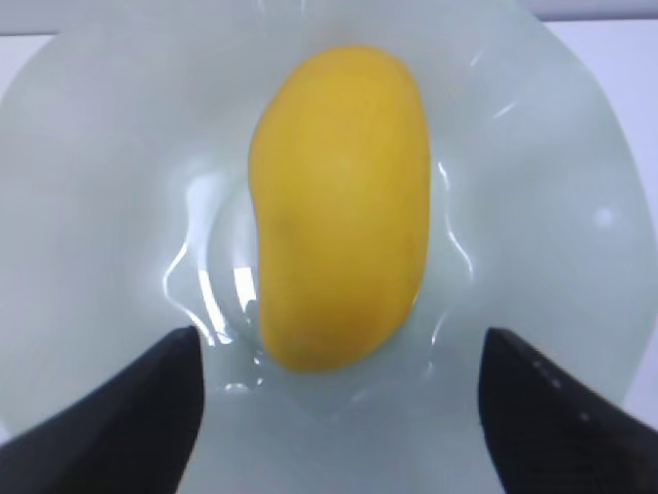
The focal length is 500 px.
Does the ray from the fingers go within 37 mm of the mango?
Yes
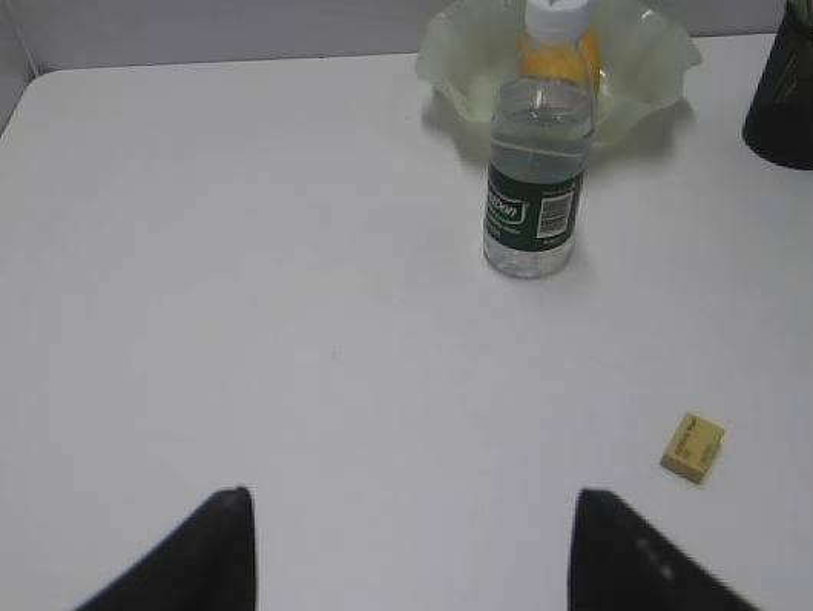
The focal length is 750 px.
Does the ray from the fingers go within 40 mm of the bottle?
No
